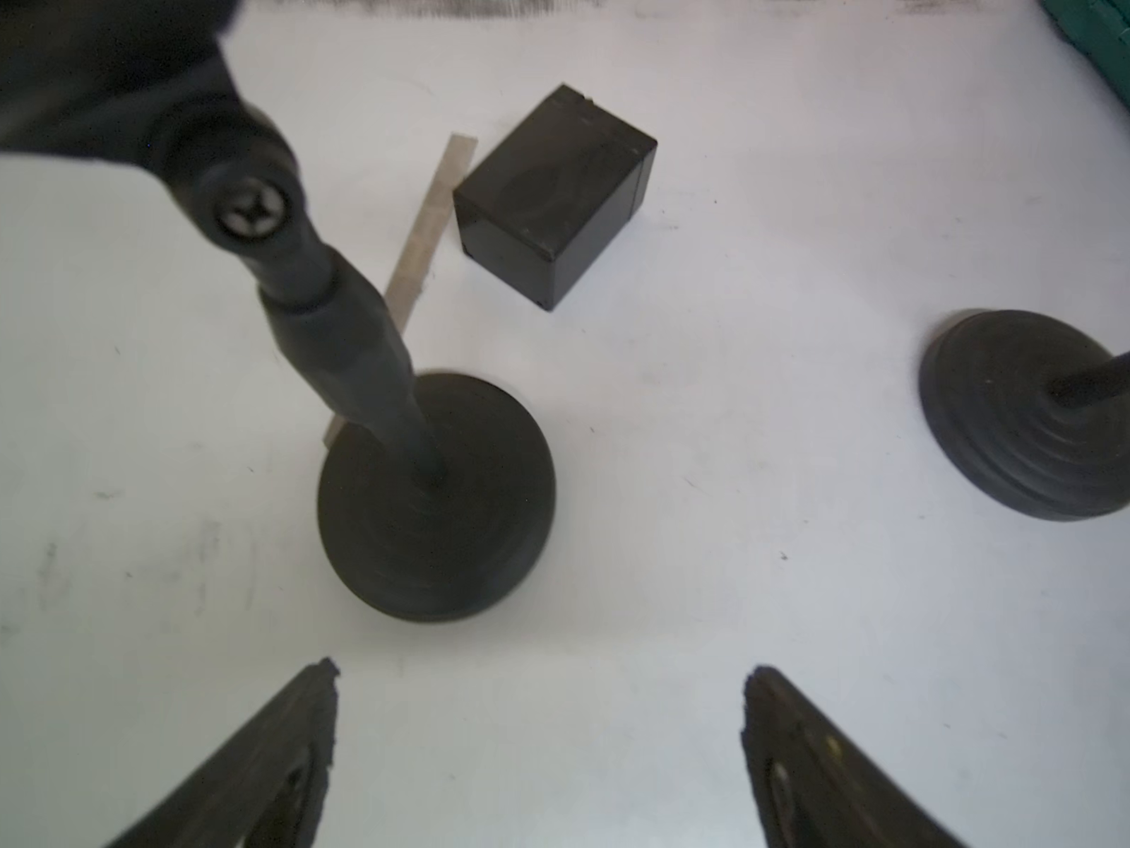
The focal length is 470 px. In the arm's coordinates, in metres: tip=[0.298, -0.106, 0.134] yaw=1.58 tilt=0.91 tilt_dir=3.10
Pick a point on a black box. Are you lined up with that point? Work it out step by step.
Black box: pixel (551, 193)
Going straight down, the gripper lands at: (525, 676)
Gap right in the image ≈ 0.010 m
Gap up in the image ≈ 0.218 m
Image right, in the arm's axes = (cos(yaw), sin(yaw)) = (cos(1.58), sin(1.58)) = (-0.009, 1.000)
Image up, in the arm's axes = (-sin(yaw), cos(yaw)) = (-1.000, -0.009)
Move = gap right * image right + gap up * image up = 0.010 * (-0.009, 1.000) + 0.218 * (-1.000, -0.009) = (-0.218, 0.008) m
Target = tip + move = (0.298, -0.106) + (-0.218, 0.008) = (0.080, -0.098) m
Length of the move = sqrt((-0.218)^2 + 0.008^2) = 0.218 m
Lined up (within 0.02 m)? 0.218 >= 0.02, so no
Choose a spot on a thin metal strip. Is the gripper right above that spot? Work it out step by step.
Thin metal strip: pixel (431, 220)
Going straight down, the gripper lands at: (525, 676)
Gap right in the image ≈ -0.062 m
Gap up in the image ≈ 0.245 m
Image right, in the arm's axes = (cos(yaw), sin(yaw)) = (cos(1.58), sin(1.58)) = (-0.009, 1.000)
Image up, in the arm's axes = (-sin(yaw), cos(yaw)) = (-1.000, -0.009)
Move = gap right * image right + gap up * image up = -0.062 * (-0.009, 1.000) + 0.245 * (-1.000, -0.009) = (-0.244, -0.064) m
Target = tip + move = (0.298, -0.106) + (-0.244, -0.064) = (0.054, -0.170) m
Length of the move = sqrt((-0.244)^2 + (-0.064)^2) = 0.252 m
Lined up (within 0.02 m)? 0.252 >= 0.02, so no
